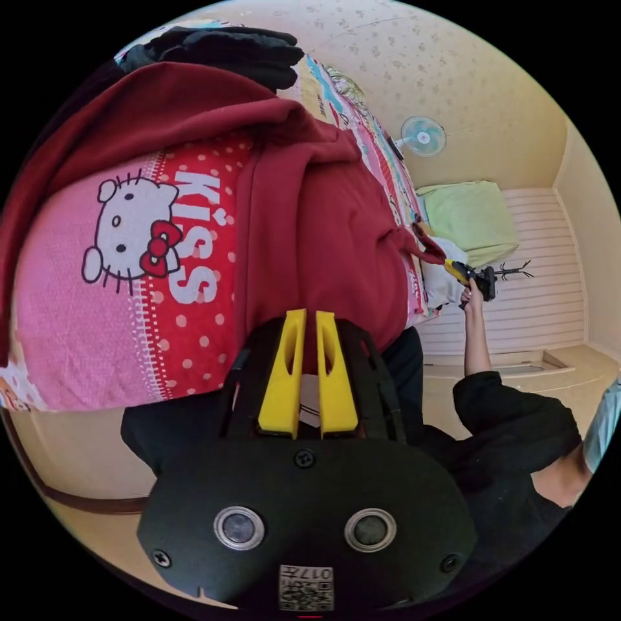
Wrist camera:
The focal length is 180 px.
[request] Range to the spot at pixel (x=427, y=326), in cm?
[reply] 212.0 cm
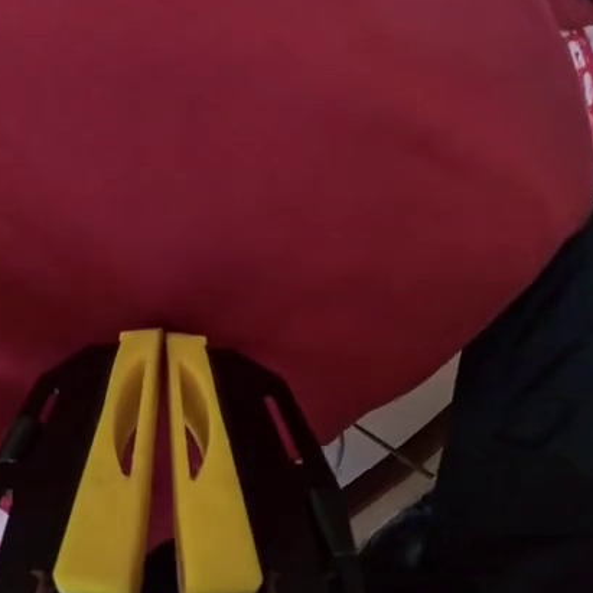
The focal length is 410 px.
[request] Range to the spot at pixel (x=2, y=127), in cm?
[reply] 9.5 cm
